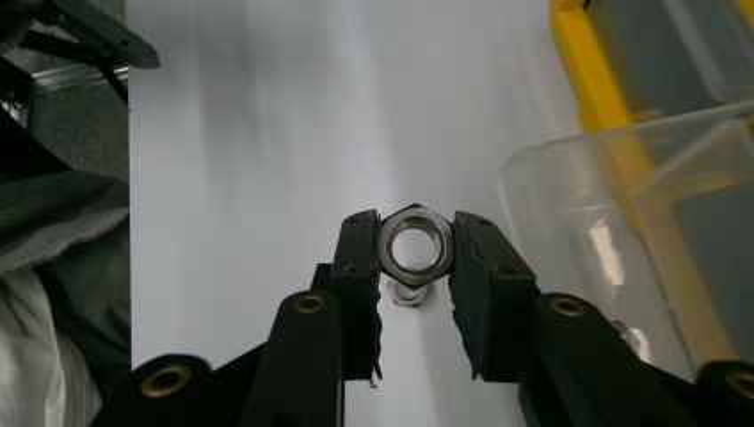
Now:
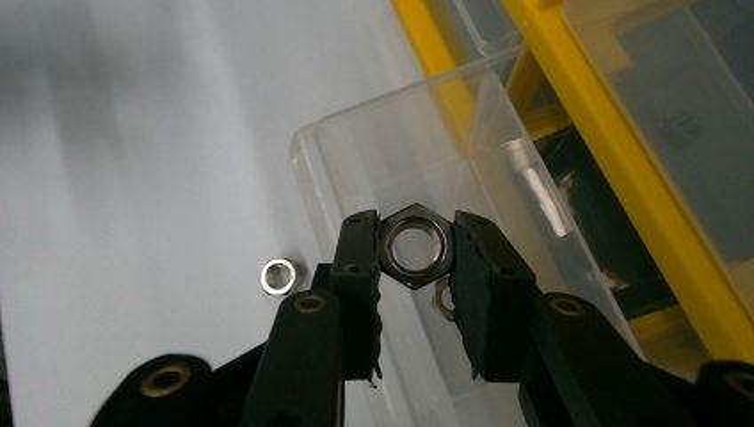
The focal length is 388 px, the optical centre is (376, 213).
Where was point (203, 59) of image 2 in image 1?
[348, 57]
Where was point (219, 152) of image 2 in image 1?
[355, 151]
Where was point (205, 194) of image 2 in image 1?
[336, 191]
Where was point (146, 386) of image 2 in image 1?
on the gripper
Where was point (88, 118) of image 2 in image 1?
[230, 98]
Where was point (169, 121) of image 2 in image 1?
[308, 113]
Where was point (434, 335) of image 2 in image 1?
hidden
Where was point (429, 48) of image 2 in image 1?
[596, 81]
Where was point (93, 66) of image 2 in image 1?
[241, 49]
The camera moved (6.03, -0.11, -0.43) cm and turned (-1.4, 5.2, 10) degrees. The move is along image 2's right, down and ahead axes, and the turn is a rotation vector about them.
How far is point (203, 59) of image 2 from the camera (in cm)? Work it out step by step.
In image 1: (348, 57)
Lens distortion: small
Corrected for the turn = (348, 57) rotated by (1.4, -5.2, -10) degrees = (284, 54)
Disparity in x = 284 - 203 = 81 px
Pixels from centre = 284 - 376 = -92 px
Depth = (focal length × move right - pixels from centre × move ahead) / disparity = (388 × 6.03 - (-92) × (-0.43)) / 81 = (2339.64 - 39.56) / 81 = 2300.08 / 81 = 28.4 cm
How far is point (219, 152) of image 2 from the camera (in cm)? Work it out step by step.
In image 1: (355, 151)
Lens distortion: small
Corrected for the turn = (355, 151) rotated by (1.4, -5.2, -10) degrees = (308, 148)
Disparity in x = 308 - 219 = 89 px
Pixels from centre = 308 - 376 = -68 px
Depth = (focal length × move right - pixels from centre × move ahead) / disparity = (388 × 6.03 - (-68) × (-0.43)) / 89 = (2339.64 - 29.24) / 89 = 2310.4 / 89 = 26.0 cm
